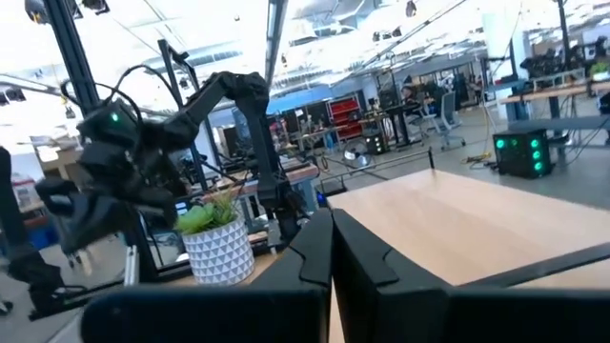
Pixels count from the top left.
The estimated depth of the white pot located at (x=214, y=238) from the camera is 61 cm.
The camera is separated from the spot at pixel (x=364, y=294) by 7 cm.
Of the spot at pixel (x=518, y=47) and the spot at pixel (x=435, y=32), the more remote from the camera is the spot at pixel (x=435, y=32).
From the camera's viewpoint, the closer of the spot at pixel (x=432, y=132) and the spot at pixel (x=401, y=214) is the spot at pixel (x=401, y=214).
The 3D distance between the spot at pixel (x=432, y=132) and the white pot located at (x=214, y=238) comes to 549 cm.
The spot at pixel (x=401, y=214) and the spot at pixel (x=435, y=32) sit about 581 cm from each other.
